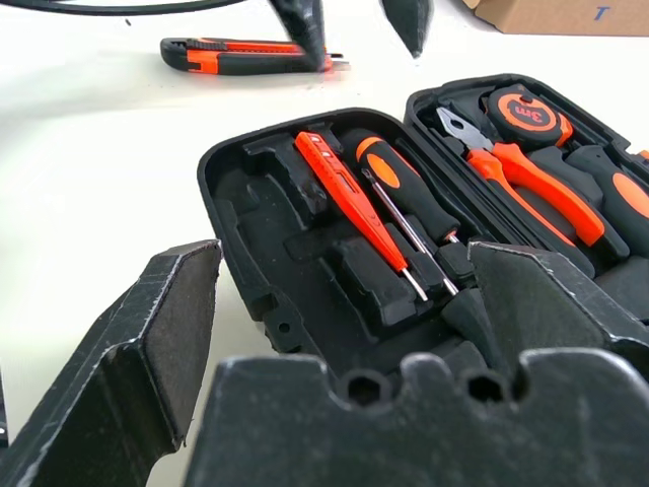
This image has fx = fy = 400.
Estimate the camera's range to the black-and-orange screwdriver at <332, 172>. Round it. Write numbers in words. twenty-three centimetres
